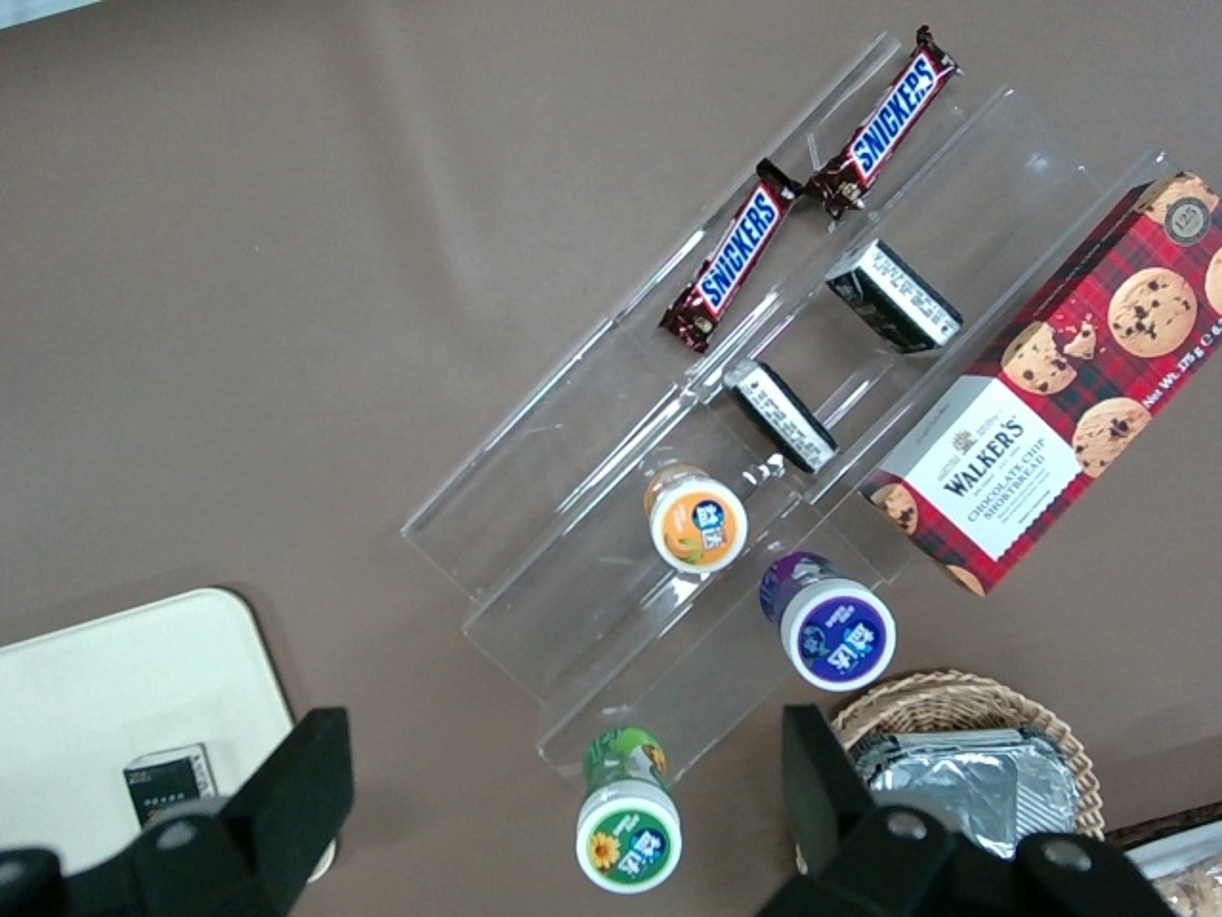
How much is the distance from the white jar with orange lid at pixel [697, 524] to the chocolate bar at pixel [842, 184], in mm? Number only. 270
